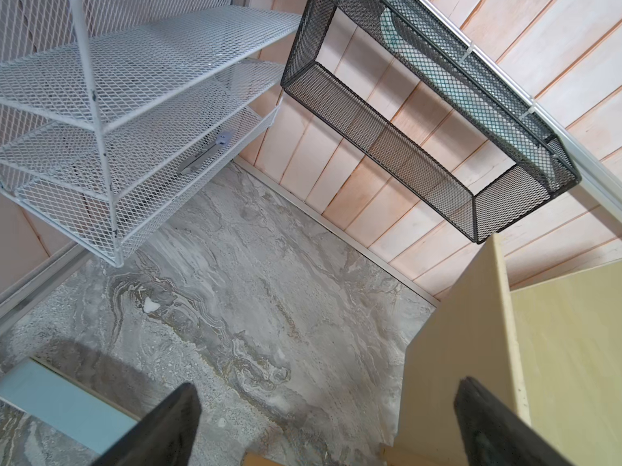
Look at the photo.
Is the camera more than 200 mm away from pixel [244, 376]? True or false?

True

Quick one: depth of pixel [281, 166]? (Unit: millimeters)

579 mm

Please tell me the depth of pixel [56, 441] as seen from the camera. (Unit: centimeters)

30.5 cm

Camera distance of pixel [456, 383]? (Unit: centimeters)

22.5 cm

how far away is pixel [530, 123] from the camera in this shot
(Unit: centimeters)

30.8 cm

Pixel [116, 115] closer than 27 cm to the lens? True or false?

True

